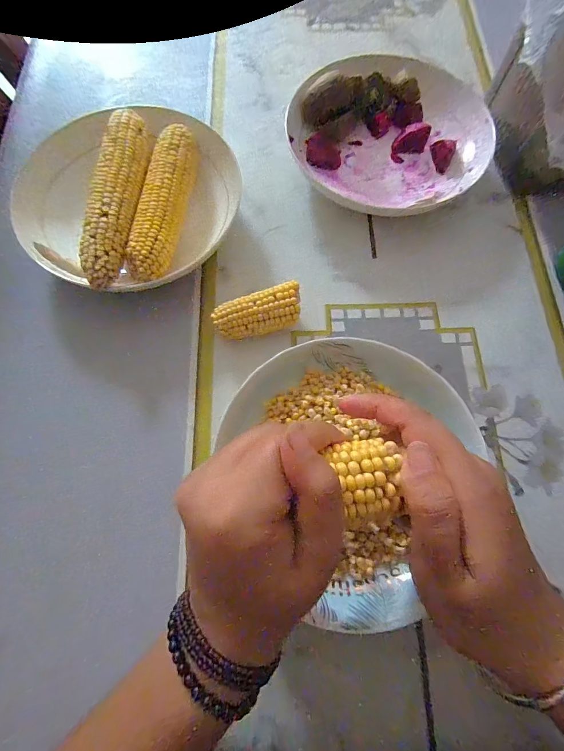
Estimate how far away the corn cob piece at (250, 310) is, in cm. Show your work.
Endpoints: (214, 328), (300, 299)
Physical size ≈ 8.1 cm
Size in the image = √((300 − 214)² + (328 − 299)²) = 91 px
Focal length ≈ 340 px
Depth = focal length × physical size / size in the image = 340 × 8.1 / 91 = 30.3 cm
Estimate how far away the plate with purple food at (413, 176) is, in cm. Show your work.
Endpoints: (286, 135), (495, 135)
Physical size ≈ 22.2 cm
Size in the image = 495 − 286 = 209 px
Depth = focal length × physical size / size in the image = 340 × 22.2 / 209 = 36.1 cm
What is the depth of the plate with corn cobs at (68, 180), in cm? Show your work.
Endpoints: (9, 198), (240, 198)
Physical size ≈ 22.1 cm
Size in the image = 240 − 9 = 231 px
Depth = focal length × physical size / size in the image = 340 × 22.1 / 231 = 32.5 cm
